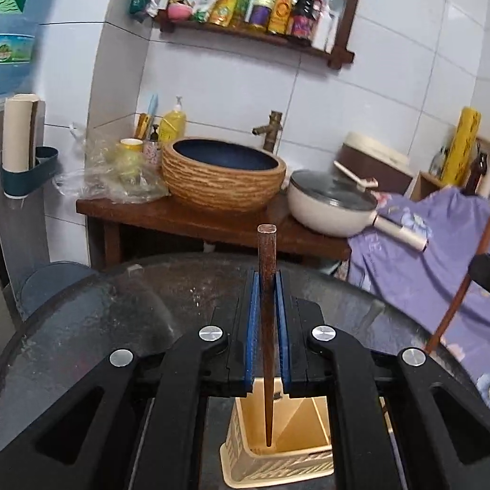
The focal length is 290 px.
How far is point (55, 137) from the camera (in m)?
0.657
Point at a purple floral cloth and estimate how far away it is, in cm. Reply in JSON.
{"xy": [486, 342], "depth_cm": 56.9}
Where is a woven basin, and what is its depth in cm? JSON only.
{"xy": [220, 175], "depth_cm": 72.7}
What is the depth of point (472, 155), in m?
1.028
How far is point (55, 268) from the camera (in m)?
0.746
